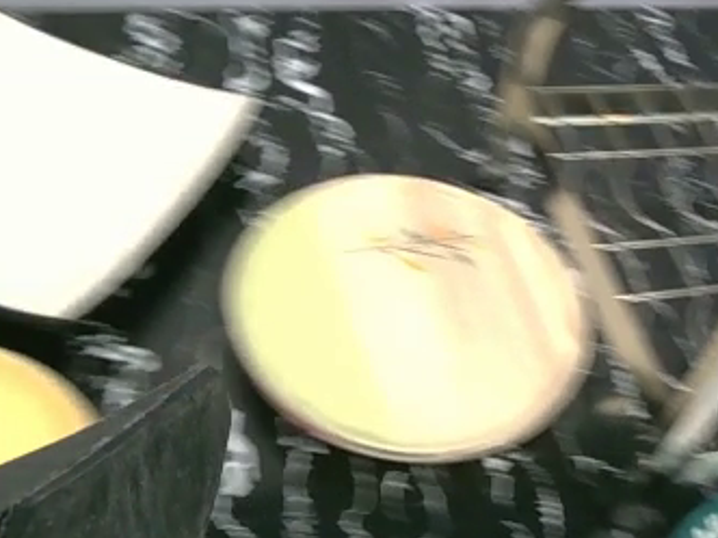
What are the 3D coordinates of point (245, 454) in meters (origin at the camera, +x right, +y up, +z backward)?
(-0.059, -0.099, -0.459)

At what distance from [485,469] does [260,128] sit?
30.3cm

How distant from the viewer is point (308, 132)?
62.8 cm

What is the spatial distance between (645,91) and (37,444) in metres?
0.535

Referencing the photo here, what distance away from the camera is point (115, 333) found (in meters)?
0.504

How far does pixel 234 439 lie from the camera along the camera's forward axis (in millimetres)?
465

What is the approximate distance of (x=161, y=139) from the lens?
1.855 feet

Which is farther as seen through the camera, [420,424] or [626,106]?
[626,106]

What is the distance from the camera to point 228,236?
0.558 m

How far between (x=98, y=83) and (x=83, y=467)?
53.4 cm

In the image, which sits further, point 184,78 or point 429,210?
point 184,78

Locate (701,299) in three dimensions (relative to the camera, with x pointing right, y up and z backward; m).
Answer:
(0.236, -0.021, -0.555)

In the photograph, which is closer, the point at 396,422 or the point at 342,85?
the point at 396,422

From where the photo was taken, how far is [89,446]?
0.112m

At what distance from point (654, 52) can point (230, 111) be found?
0.399 meters

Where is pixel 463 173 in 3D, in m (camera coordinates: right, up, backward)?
(0.077, 0.069, -0.614)

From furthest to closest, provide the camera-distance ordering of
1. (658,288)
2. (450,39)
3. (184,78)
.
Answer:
(450,39), (184,78), (658,288)

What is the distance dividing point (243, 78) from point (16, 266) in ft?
0.803

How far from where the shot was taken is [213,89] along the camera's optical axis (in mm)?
591

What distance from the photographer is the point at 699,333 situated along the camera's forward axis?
1.757ft

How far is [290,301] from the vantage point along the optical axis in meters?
0.500

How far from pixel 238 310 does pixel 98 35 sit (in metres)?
0.307

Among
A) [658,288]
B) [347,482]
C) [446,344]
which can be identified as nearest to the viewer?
[347,482]
